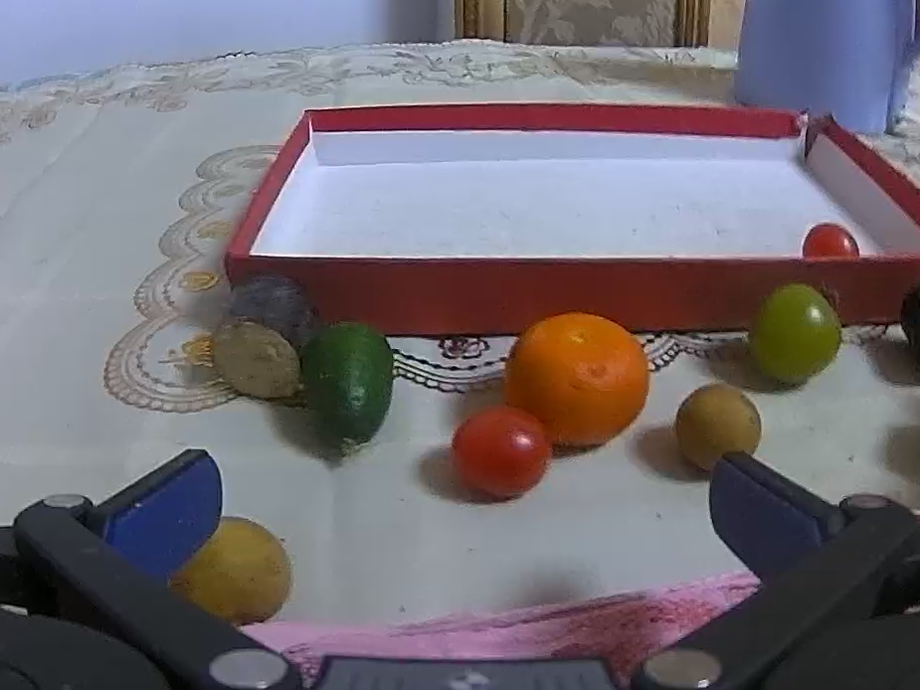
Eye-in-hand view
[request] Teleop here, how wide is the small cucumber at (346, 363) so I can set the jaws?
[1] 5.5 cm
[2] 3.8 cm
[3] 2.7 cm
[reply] 3
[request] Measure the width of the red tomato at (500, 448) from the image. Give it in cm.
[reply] 2.6 cm
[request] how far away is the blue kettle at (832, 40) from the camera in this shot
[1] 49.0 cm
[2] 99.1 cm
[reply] 1
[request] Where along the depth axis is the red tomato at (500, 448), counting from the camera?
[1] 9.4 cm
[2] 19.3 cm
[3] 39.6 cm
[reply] 2
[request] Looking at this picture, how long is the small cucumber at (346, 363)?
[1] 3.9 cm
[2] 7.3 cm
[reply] 1
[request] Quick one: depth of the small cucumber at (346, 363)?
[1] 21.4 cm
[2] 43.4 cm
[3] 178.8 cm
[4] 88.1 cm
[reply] 1
